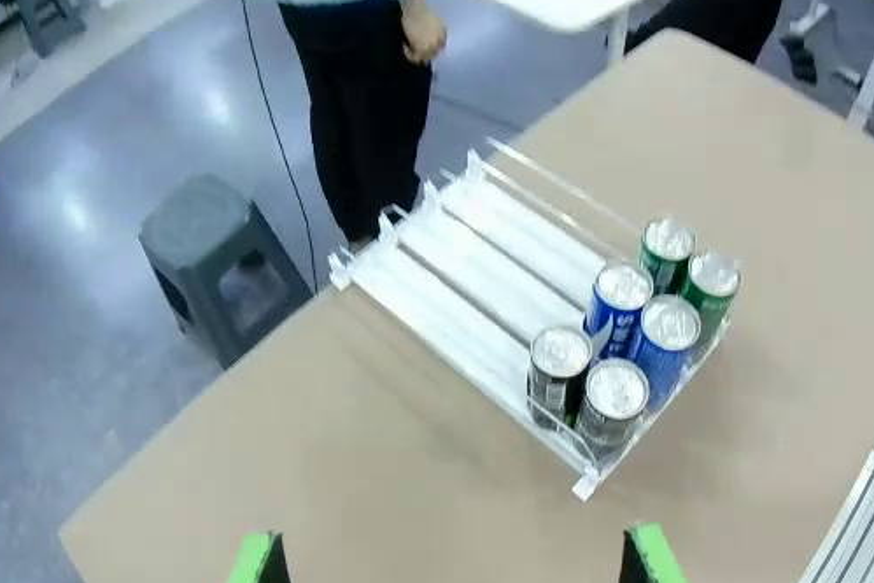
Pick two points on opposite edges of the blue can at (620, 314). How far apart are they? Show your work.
Real size ≈ 4.6 cm
Edges: (590, 303), (640, 321)
Apparent size = √((640 - 590)² + (321 - 303)²) = 53 px
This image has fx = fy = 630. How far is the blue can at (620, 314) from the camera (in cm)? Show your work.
Distance = focal length · real size / apparent size = 630 · 4.6 / 53 = 54.7 cm
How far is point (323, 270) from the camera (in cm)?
186.9
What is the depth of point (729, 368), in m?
0.638
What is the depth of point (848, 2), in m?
2.654
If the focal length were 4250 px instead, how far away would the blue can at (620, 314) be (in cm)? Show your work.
Distance = focal length · real size / apparent size = 4250 · 4.6 / 53 = 368.9 cm
